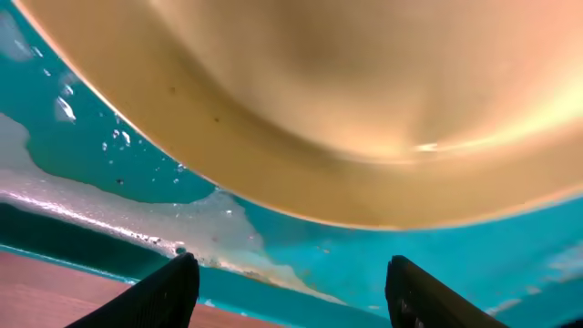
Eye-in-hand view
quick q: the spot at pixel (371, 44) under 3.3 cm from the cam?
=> No.
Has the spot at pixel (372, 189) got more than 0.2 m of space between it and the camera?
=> No.
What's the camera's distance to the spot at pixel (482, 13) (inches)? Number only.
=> 2.9
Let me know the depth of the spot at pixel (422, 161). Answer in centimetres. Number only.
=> 9.5
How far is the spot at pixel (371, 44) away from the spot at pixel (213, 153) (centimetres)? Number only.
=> 5.5
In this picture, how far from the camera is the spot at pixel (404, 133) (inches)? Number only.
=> 3.7
